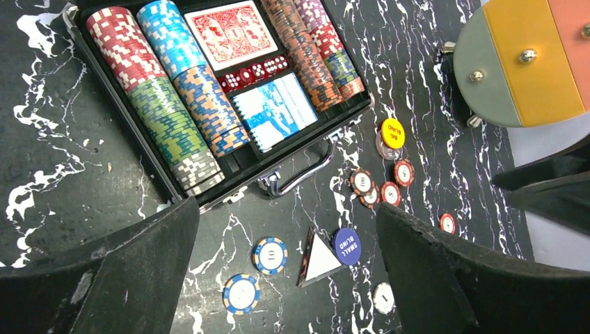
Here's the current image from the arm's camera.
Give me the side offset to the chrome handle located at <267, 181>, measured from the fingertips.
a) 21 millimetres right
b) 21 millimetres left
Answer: b
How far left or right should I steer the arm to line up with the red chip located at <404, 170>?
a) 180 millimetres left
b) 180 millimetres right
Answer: b
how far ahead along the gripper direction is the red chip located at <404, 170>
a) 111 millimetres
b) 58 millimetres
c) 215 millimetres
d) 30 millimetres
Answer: c
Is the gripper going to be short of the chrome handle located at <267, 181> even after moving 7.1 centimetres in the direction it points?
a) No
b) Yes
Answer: b
